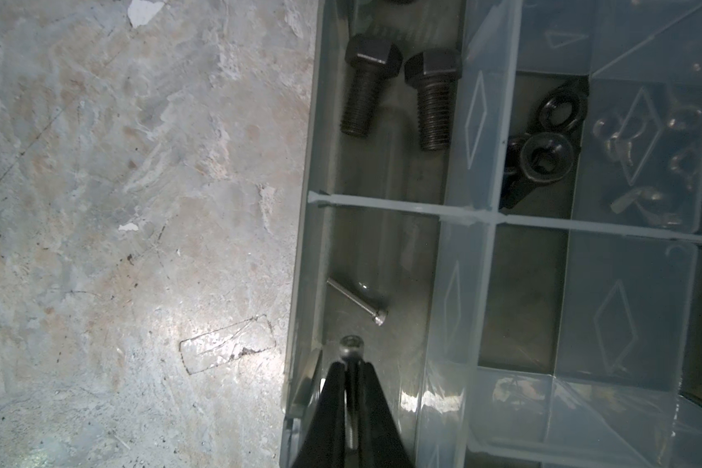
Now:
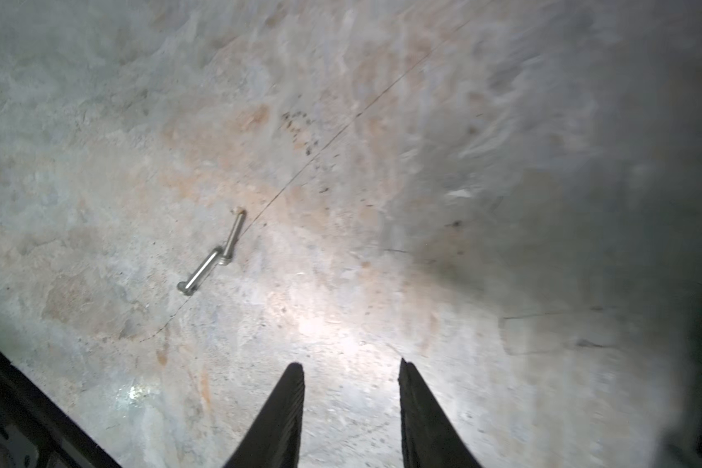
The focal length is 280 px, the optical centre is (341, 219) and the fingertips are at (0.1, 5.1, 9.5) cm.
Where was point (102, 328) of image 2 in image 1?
out of view
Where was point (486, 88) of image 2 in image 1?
[139, 123]
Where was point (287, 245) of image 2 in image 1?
out of view
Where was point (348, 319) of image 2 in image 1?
[39, 371]
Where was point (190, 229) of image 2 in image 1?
out of view
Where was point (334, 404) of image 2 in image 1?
[37, 463]
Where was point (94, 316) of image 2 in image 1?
out of view
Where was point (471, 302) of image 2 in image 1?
[151, 331]
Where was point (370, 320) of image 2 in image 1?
[62, 367]
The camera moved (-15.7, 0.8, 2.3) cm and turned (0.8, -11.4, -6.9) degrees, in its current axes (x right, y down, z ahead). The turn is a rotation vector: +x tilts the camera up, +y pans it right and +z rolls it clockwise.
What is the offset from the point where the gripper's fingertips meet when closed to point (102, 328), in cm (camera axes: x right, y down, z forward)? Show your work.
Match in image 1: out of view, so can't triangulate
Depth by eye ≈ 22.6 cm
Right of the camera ≈ -19.4 cm
Down from the camera ≈ 8.2 cm
From the fingertips = (right, down, depth) - fingertips = (-19.4, 8.2, 22.6) - (0.1, 5.1, 9.5) = (-19.5, 3.1, 13.1) cm
Is that point where the fingertips would close? no
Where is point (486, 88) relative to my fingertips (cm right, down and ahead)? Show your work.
Match in image 1: (139, 123)
Lens distortion: small
Without the rotation = (139, 123) rotated by (-0.8, 11.4, 6.9) degrees = (225, 119)
Parallax in x = 225 - 486 = -261 px
Pixels from centre = 225 - 341 = -116 px
Depth = (focal length × move right - pixels from centre × move ahead) / parallax = (280 × (-15.7) - (-116) × 2.3) / (-261) = (-4396 - (-266.8)) / (-261) = -4129.2 / (-261) = 15.8 cm
Right of the camera ≈ 8.1 cm
Down from the camera ≈ -6.9 cm
From the fingertips = (right, down, depth) - fingertips = (8.1, -6.9, 15.8) - (0.1, 5.1, 9.5) = (8.0, -12.0, 6.3) cm
Is that point where the fingertips would close? no
